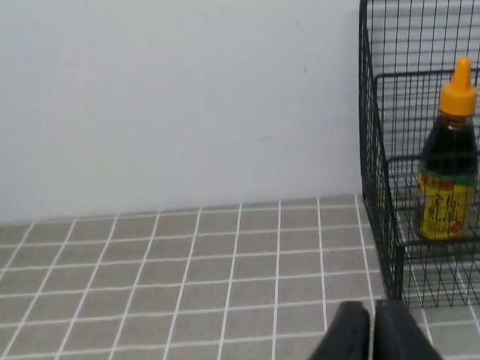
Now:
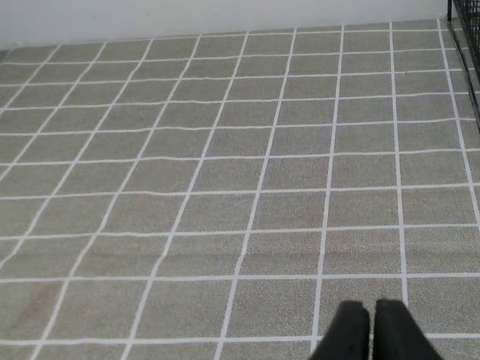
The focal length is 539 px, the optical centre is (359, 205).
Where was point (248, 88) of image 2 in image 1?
[203, 269]
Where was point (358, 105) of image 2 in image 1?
[294, 284]
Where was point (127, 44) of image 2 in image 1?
[94, 223]
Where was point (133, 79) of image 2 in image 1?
[103, 261]
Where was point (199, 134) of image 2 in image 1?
[163, 320]
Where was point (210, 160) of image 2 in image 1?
[174, 347]
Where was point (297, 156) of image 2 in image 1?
[246, 339]
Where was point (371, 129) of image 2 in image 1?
[305, 310]
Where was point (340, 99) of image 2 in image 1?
[279, 279]
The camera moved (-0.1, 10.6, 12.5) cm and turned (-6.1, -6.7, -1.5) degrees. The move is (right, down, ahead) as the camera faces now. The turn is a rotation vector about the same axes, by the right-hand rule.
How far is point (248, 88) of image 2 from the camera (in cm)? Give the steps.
Same point in image 1: (203, 269)
Lens distortion: small
Without the rotation = (203, 269) rotated by (6.1, 6.7, 1.5) degrees = (269, 207)
Parallax in y = 207 - 88 = 119 px
Pixels from centre = 207 - 205 = 2 px
Depth = (focal length * move down - pixels from centre * move ahead) / parallax = (539 * 10.6 - 2 * 12.5) / 119 = (5713.4 - 25) / 119 = 5688.4 / 119 = 47.8 cm
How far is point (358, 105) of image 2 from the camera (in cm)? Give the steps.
Same point in image 1: (294, 284)
Lens distortion: small
Without the rotation = (294, 284) rotated by (6.1, 6.7, 1.5) degrees = (356, 225)
Parallax in y = 225 - 105 = 120 px
Pixels from centre = 225 - 205 = 20 px
Depth = (focal length * move down - pixels from centre * move ahead) / parallax = (539 * 10.6 - 20 * 12.5) / 120 = (5713.4 - 250) / 120 = 5463.4 / 120 = 45.5 cm
